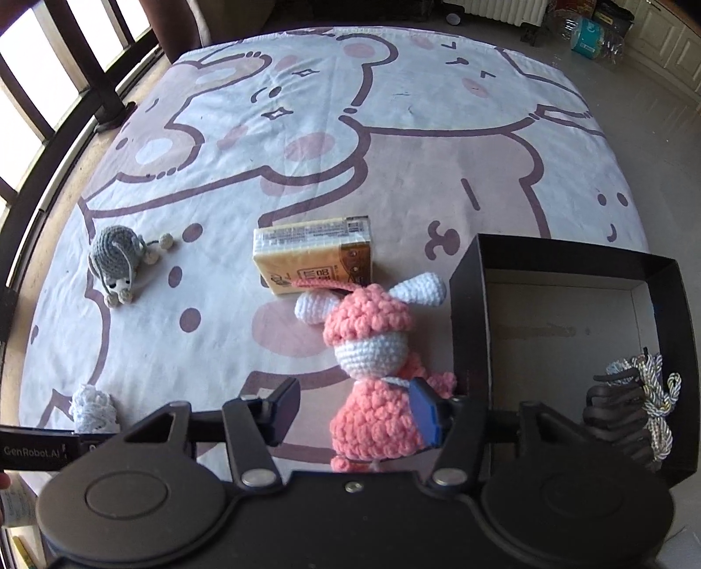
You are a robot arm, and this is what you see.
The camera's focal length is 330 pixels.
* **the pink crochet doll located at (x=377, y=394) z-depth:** 17.7 centimeters
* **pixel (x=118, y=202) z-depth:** 29.4 centimeters
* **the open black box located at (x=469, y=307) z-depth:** 18.7 centimeters
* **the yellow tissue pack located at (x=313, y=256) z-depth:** 19.5 centimeters
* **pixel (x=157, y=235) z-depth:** 26.9 centimeters
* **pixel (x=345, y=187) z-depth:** 27.3 centimeters
